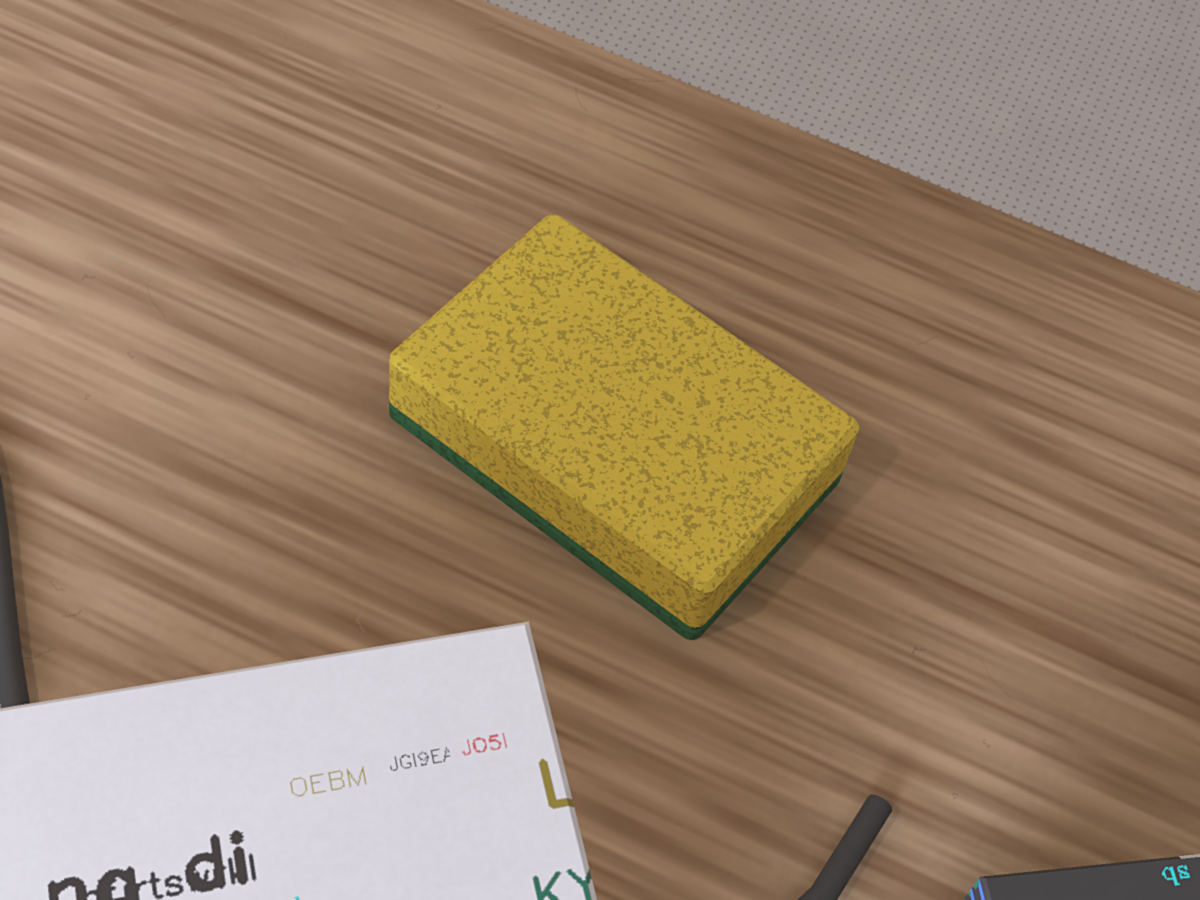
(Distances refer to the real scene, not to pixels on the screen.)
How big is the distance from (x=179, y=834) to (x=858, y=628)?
302mm

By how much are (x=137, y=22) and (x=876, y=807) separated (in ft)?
1.092

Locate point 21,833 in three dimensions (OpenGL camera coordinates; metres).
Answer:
(-0.070, -0.046, -0.235)

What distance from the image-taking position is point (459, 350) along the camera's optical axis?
0.516 meters

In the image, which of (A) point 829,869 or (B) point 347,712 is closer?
(B) point 347,712

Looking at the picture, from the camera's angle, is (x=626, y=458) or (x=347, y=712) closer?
(x=347, y=712)

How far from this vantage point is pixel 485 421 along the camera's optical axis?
1.656ft

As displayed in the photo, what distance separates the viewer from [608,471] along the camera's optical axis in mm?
500

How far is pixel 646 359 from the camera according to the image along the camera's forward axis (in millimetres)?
521

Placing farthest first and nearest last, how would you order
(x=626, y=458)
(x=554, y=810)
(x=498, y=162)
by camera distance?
(x=498, y=162) → (x=626, y=458) → (x=554, y=810)

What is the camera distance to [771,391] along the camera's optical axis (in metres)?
0.519

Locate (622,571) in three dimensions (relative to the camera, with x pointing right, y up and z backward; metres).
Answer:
(0.006, -0.031, -0.505)

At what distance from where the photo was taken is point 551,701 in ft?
1.621

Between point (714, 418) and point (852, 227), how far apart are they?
0.358 ft

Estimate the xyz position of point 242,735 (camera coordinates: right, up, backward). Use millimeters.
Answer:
(-45, -36, -244)

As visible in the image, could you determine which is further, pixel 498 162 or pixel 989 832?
pixel 498 162

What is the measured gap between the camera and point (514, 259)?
21.06 inches

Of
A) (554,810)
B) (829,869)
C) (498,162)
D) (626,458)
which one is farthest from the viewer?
(498,162)

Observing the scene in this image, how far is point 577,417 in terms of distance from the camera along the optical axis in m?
0.508

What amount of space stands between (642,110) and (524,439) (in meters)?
0.152

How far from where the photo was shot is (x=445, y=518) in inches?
20.49

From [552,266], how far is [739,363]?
0.192 feet

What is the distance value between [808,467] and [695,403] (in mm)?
34
